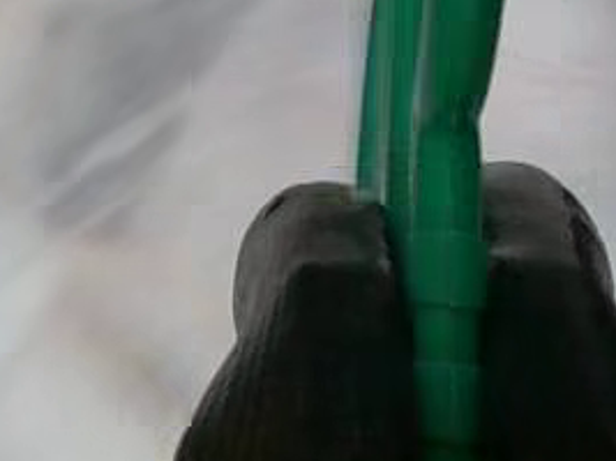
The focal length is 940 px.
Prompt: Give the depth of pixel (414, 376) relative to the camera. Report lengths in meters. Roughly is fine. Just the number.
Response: 0.07

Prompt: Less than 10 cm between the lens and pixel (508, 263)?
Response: yes

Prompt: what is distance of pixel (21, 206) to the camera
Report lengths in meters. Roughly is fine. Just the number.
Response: 0.76

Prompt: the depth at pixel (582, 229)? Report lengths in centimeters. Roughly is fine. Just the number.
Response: 8

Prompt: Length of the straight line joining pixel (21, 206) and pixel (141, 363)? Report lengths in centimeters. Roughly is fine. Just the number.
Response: 17

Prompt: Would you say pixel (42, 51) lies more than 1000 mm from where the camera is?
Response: no

